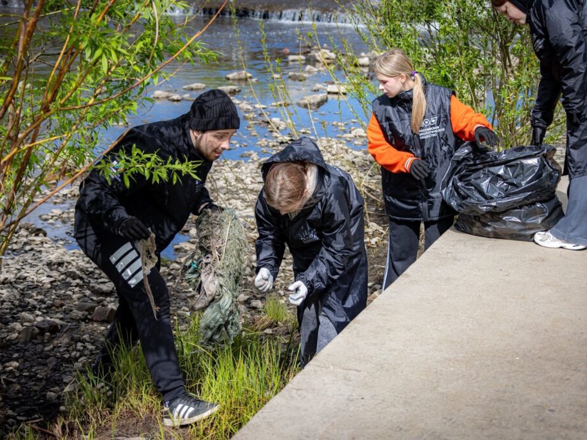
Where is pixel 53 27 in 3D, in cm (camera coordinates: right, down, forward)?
(-98, -79, 303)

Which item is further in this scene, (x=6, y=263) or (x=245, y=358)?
(x=6, y=263)

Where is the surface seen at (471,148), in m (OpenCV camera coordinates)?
(1.03, -0.41, 4.32)

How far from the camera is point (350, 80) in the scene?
20.7 feet

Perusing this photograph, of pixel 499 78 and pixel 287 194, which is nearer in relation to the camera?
pixel 287 194

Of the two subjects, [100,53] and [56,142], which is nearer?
[100,53]

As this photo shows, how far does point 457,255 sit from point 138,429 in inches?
76.6

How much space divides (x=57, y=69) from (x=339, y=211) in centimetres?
138

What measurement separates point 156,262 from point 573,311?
1961mm

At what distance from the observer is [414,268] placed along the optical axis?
402 cm

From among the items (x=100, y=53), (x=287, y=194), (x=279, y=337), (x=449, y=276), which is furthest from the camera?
(x=279, y=337)

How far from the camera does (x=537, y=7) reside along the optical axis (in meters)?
3.82

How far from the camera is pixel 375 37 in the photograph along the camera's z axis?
22.0ft

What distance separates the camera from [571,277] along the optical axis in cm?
381

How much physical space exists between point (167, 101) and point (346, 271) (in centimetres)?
1037

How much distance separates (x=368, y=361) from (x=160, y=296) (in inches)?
41.0

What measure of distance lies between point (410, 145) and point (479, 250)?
720 millimetres

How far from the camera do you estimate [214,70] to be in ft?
54.7

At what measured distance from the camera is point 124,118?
3083 millimetres

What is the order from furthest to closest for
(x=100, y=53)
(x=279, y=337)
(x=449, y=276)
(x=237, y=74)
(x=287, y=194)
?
(x=237, y=74) → (x=279, y=337) → (x=449, y=276) → (x=287, y=194) → (x=100, y=53)

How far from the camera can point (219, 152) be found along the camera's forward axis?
11.9 ft

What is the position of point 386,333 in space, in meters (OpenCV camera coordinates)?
(0.41, 0.50, 3.29)

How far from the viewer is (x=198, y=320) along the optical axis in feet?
15.1
